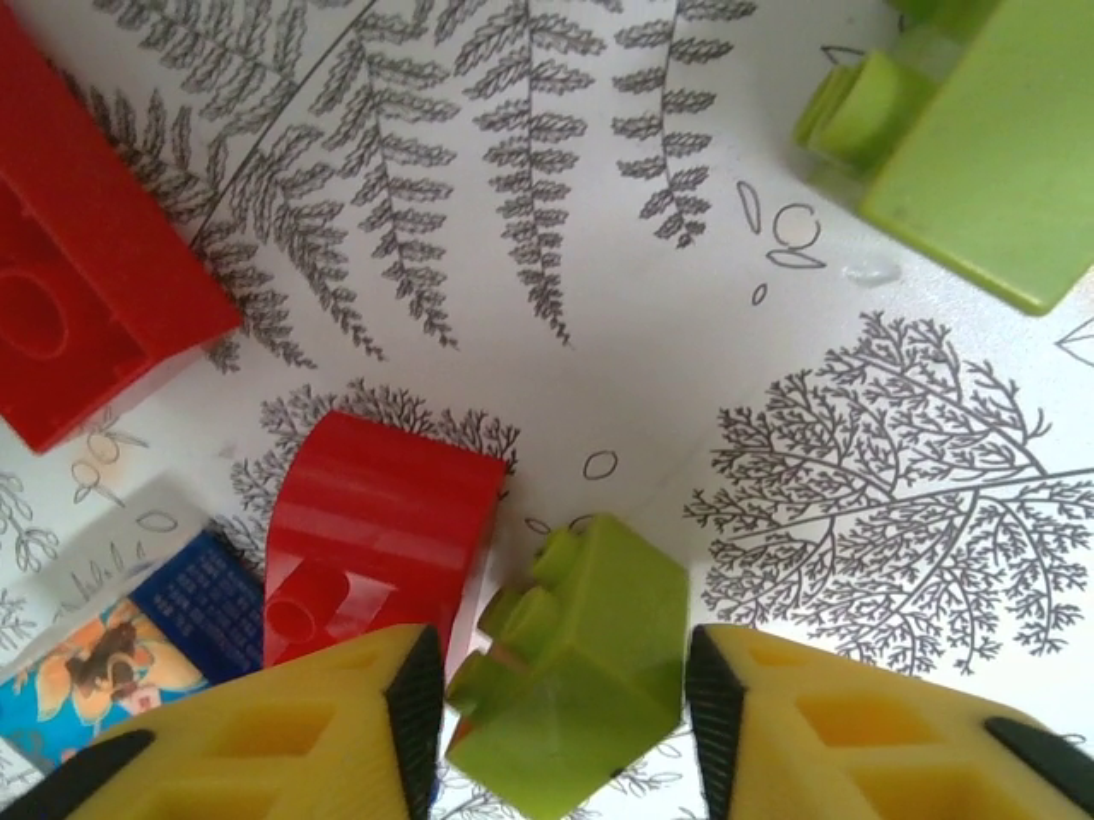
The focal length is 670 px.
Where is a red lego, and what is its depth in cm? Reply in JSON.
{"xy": [385, 521], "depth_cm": 10.2}
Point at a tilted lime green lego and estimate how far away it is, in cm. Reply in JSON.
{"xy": [582, 658], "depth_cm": 8.5}
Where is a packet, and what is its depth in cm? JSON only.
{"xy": [120, 641], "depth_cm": 10.8}
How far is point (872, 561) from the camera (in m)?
0.10
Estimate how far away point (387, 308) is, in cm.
10.3
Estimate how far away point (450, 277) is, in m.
0.10
